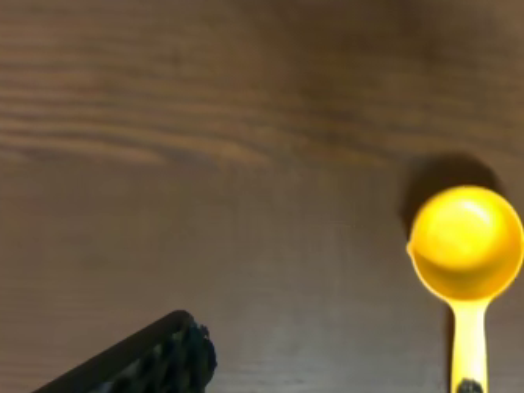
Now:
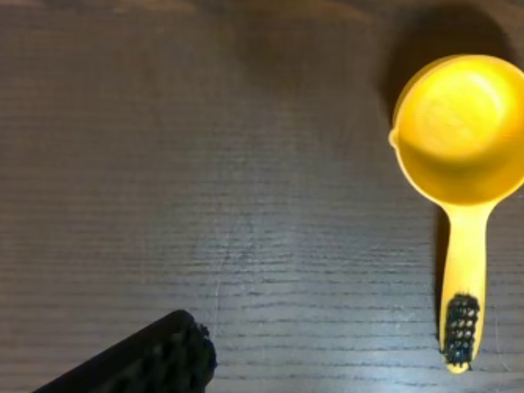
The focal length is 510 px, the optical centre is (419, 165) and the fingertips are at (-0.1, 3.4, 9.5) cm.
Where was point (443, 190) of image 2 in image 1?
[449, 290]
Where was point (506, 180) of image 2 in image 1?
[497, 281]
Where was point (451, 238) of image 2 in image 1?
[456, 329]
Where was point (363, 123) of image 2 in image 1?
[389, 241]
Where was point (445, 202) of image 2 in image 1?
[450, 299]
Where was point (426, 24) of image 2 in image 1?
[434, 168]
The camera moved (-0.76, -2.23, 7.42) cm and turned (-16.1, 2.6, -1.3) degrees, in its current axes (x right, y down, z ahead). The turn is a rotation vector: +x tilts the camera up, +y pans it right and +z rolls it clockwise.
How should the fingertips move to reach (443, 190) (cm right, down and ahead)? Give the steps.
Same point in image 1: (449, 290)
Lens distortion: small
With the camera's turn undone = (449, 290) rotated by (16.1, -2.6, 1.3) degrees = (424, 145)
Disparity in y = 145 - 190 = -45 px
Pixels from centre = 145 - 165 = -20 px
Depth = (focal length · move down - pixels from centre · move ahead) / disparity = (510 · (-2.23) - (-20) · 7.42) / (-45) = (-1137.3 - (-148.4)) / (-45) = -988.9 / (-45) = 22.0 cm
Right of the camera = (x - centre x) · depth / focal length = (443 - 419) · 22.0 / 510 = 1.0 cm
Down from the camera = (y - centre y) · depth / focal length = (190 - 165) · 22.0 / 510 = 1.1 cm
Offset = (right, down, depth) - fingertips = (1.0, 1.1, 22.0) - (-0.1, 3.4, 9.5) = (1.1, -2.3, 12.5) cm
Is that point where the fingertips would close? no
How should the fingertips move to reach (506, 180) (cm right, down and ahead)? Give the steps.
Same point in image 1: (497, 281)
Lens distortion: small
With the camera's turn undone = (497, 281) rotated by (16.1, -2.6, 1.3) degrees = (471, 137)
Disparity in y = 137 - 180 = -43 px
Pixels from centre = 137 - 165 = -28 px
Depth = (focal length · move down - pixels from centre · move ahead) / disparity = (510 · (-2.23) - (-28) · 7.42) / (-43) = (-1137.3 - (-207.76)) / (-43) = -929.54 / (-43) = 21.6 cm
Right of the camera = (x - centre x) · depth / focal length = (506 - 419) · 21.6 / 510 = 3.7 cm
Down from the camera = (y - centre y) · depth / focal length = (180 - 165) · 21.6 / 510 = 0.6 cm
Offset = (right, down, depth) - fingertips = (3.7, 0.6, 21.6) - (-0.1, 3.4, 9.5) = (3.8, -2.8, 12.1) cm
Is that point where the fingertips would close? no
